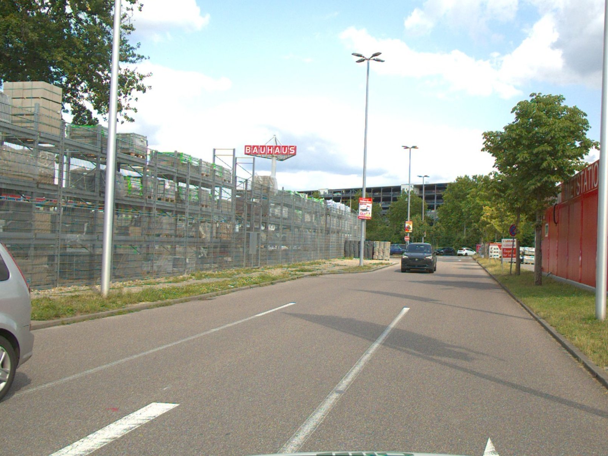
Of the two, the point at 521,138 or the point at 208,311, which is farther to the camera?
the point at 521,138

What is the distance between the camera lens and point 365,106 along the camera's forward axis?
37330 mm

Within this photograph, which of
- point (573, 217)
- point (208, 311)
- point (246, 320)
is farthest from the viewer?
point (573, 217)

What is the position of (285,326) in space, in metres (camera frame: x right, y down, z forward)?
(-0.33, 1.70, 11.13)

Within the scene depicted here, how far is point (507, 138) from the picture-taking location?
21.8m

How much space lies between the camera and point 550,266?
2604 cm

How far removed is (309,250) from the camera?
42321 mm

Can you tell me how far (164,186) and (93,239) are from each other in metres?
5.64

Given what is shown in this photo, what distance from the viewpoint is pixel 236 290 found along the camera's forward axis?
1956 centimetres

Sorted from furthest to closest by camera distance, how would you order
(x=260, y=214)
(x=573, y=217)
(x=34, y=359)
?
(x=260, y=214), (x=573, y=217), (x=34, y=359)

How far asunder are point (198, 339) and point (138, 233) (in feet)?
38.9

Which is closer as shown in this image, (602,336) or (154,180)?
(602,336)

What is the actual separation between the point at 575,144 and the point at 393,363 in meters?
15.0

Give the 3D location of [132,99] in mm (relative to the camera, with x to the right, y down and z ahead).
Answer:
(-7300, -5214, 26495)

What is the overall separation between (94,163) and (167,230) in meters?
4.82

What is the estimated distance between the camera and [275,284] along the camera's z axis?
23158 millimetres

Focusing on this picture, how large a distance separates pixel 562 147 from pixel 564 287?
14.7 ft

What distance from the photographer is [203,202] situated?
26.5m

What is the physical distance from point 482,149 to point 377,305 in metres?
9.61

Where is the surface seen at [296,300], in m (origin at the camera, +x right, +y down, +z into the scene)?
(-0.19, 1.84, 16.40)

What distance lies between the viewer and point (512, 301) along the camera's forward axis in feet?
55.8

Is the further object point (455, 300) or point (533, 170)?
point (533, 170)

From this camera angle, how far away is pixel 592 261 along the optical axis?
17.5 m
